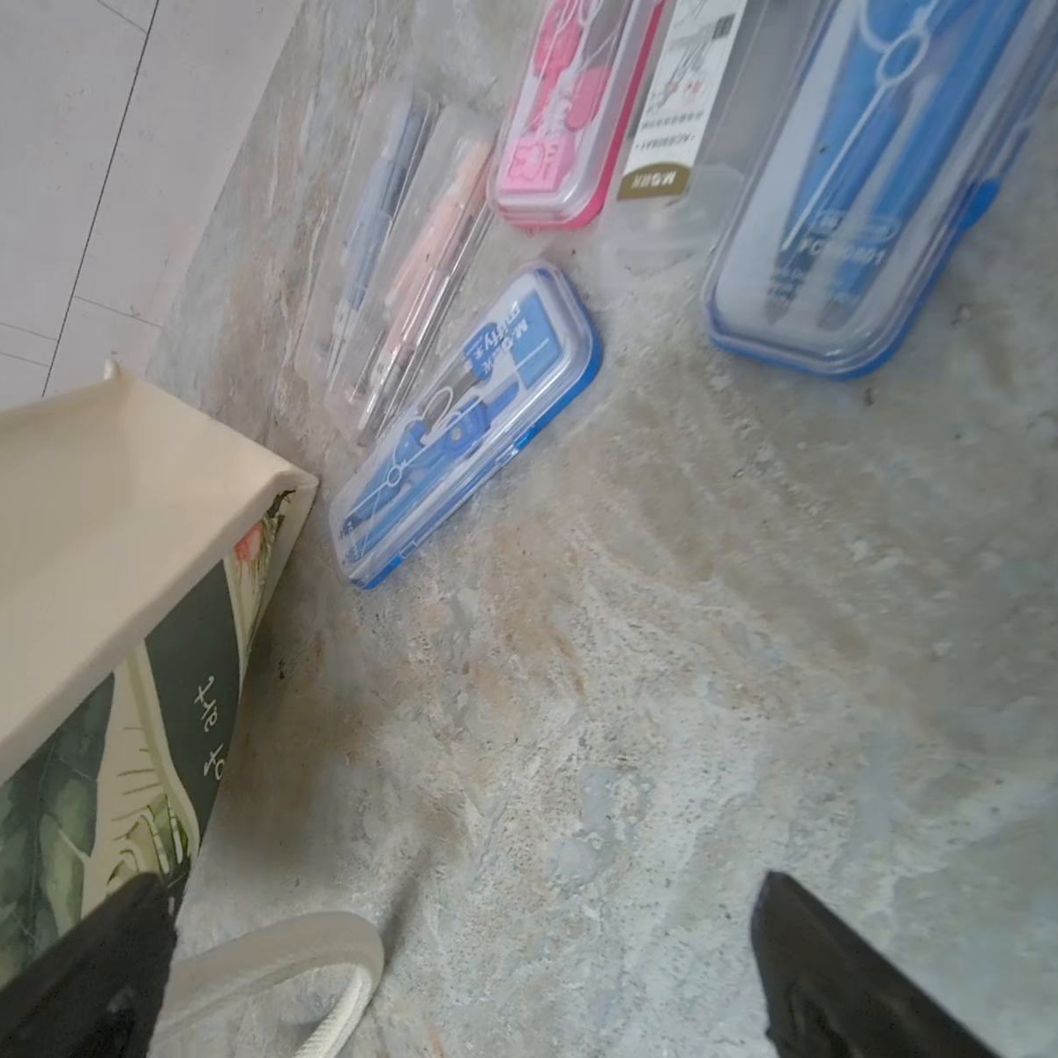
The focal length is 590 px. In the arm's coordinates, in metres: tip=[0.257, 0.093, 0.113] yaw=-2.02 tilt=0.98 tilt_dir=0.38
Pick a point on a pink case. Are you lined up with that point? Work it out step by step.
Pink case: at (556, 119)
Where the gripper would land if lowered vertically: (734, 791)
Offset right in the image ≈ -0.040 m
Offset up in the image ≈ 0.205 m
Image right, in the arm's axes = (cos(yaw), sin(yaw)) = (cos(-2.02), sin(-2.02)) = (-0.434, -0.901)
Image up, in the arm's axes = (-sin(yaw), cos(yaw)) = (0.901, -0.434)
Move = offset right × image right + offset up × image up = -0.040 × (-0.434, -0.901) + 0.205 × (0.901, -0.434) = (0.202, -0.053) m
New position = tip + move = (0.257, 0.093) + (0.202, -0.053) = (0.459, 0.040) m
Length of the move = √(0.202² + (-0.053)²) = 0.209 m
Lined up (within 0.02 m)? 0.209 ≥ 0.02, so no
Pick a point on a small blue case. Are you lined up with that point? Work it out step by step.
Small blue case: at (465, 421)
Where the gripper would land if lowered vertically: (734, 791)
Offset right in the image ≈ -0.090 m
Offset up in the image ≈ 0.116 m
Image right, in the arm's axes = (cos(yaw), sin(yaw)) = (cos(-2.02), sin(-2.02)) = (-0.434, -0.901)
Image up, in the arm's axes = (-sin(yaw), cos(yaw)) = (0.901, -0.434)
Move = offset right × image right + offset up × image up = -0.090 × (-0.434, -0.901) + 0.116 × (0.901, -0.434) = (0.144, 0.031) m
New position = tip + move = (0.257, 0.093) + (0.144, 0.031) = (0.401, 0.124) m
Length of the move = √(0.144² + 0.031²) = 0.147 m
Lined up (within 0.02 m)? 0.147 ≥ 0.02, so no
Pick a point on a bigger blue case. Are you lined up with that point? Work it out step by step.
Bigger blue case: at (868, 183)
Where the gripper would land if lowered vertically: (734, 791)
Offset right in the image ≈ 0.045 m
Offset up in the image ≈ 0.136 m
Image right, in the arm's axes = (cos(yaw), sin(yaw)) = (cos(-2.02), sin(-2.02)) = (-0.434, -0.901)
Image up, in the arm's axes = (-sin(yaw), cos(yaw)) = (0.901, -0.434)
Move = offset right × image right + offset up × image up = 0.045 × (-0.434, -0.901) + 0.136 × (0.901, -0.434) = (0.103, -0.100) m
New position = tip + move = (0.257, 0.093) + (0.103, -0.100) = (0.360, -0.007) m
Length of the move = √(0.103² + (-0.100)²) = 0.144 m
Lined up (within 0.02 m)? 0.144 ≥ 0.02, so no
